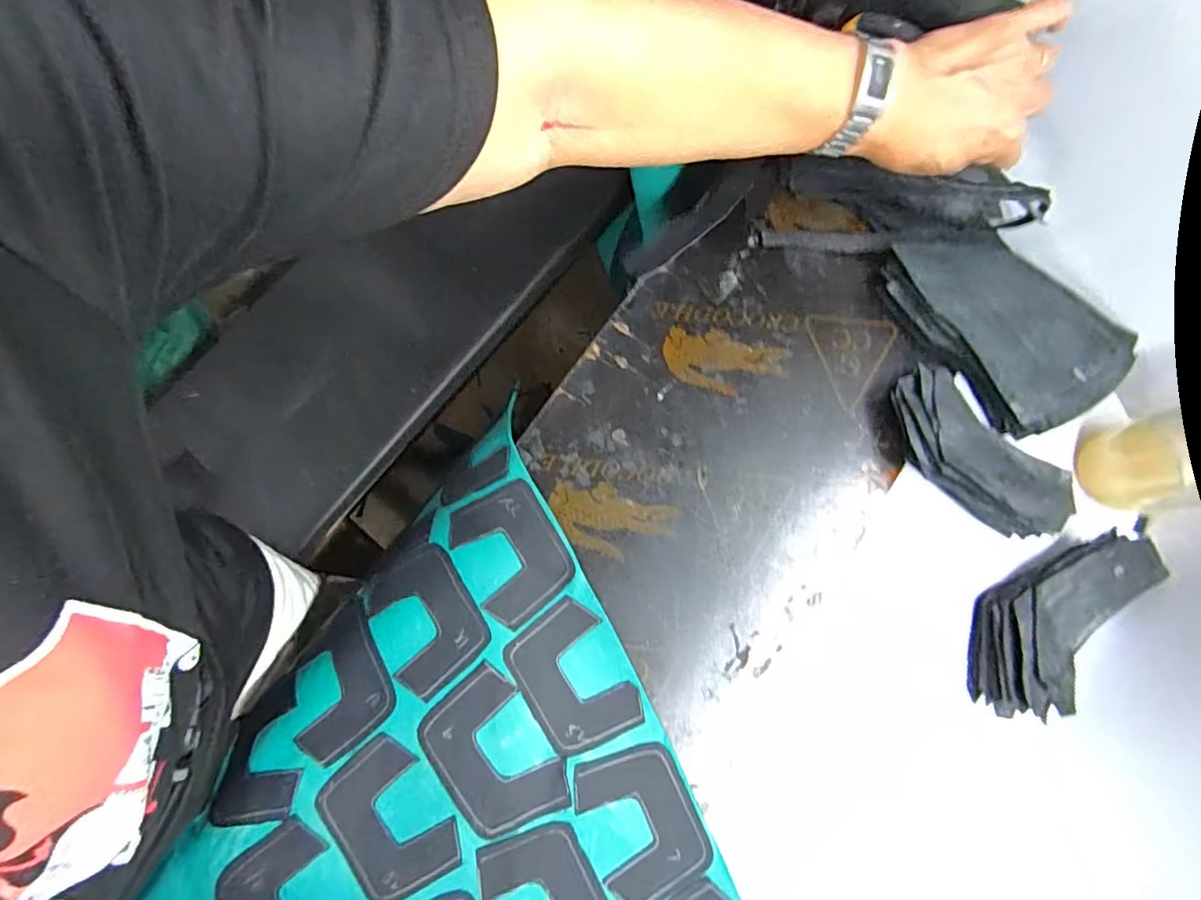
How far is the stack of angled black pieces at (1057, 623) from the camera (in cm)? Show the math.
Endpoints: (1116, 530), (993, 710)
True span ≈ 16.0 cm
Apparent span = √((1116 - 993)² + (710 - 530)²) = 218 px
Focal length ≈ 560 px
Depth = focal length · true span / apparent span = 560 · 16.0 / 218 = 41.1 cm
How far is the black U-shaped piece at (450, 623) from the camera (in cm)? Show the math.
Endpoints: (390, 563), (454, 675)
True span ≈ 10.4 cm
Apparent span = √((454 - 390)² + (675 - 563)²) = 129 px
Depth = focal length · true span / apparent span = 560 · 10.4 / 129 = 45.1 cm
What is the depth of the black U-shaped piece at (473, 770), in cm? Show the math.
Endpoints: (466, 677), (554, 811)
True span ≈ 11.8 cm
Apparent span = √((554 - 466)² + (811 - 677)²) = 160 px
Depth = focal length · true span / apparent span = 560 · 11.8 / 160 = 41.3 cm
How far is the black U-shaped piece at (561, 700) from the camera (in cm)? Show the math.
Endpoints: (539, 618), (607, 740)
True span ≈ 10.6 cm
Apparent span = √((607 - 539)² + (740 - 618)²) = 140 px
Depth = focal length · true span / apparent span = 560 · 10.6 / 140 = 42.4 cm
